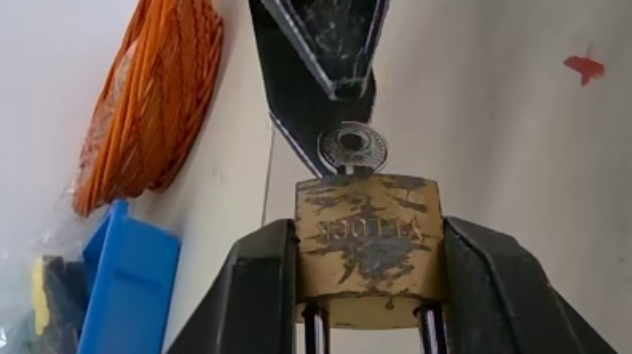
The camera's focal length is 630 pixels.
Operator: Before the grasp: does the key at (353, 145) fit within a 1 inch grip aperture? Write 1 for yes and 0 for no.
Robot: 1
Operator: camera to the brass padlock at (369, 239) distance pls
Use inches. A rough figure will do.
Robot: 4
